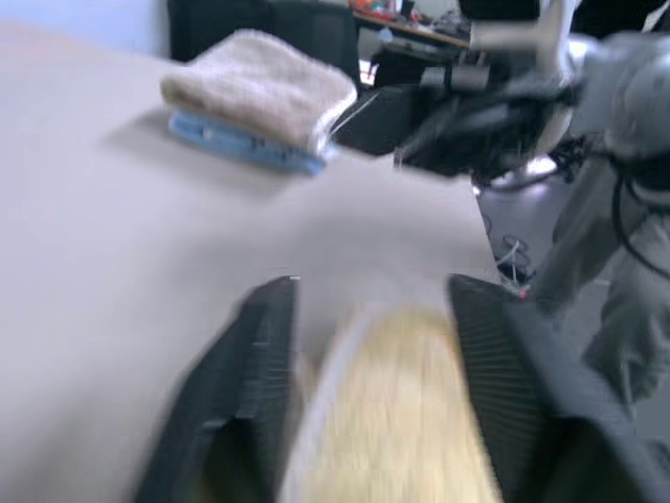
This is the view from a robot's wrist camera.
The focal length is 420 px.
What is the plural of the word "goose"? The plural of "goose" is "geese".
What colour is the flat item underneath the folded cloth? Light blue
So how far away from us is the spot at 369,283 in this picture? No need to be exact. 12 inches
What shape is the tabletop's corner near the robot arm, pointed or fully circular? Pointed
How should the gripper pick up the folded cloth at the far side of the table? Pinch it gently by an edge
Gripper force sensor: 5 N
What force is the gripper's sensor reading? The gripper's force sensor reads 5 N.
